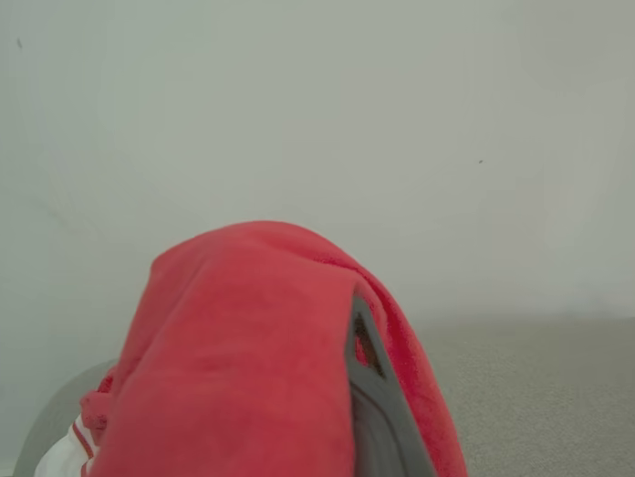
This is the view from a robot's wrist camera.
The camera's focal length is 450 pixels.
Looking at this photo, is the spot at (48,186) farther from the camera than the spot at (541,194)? no
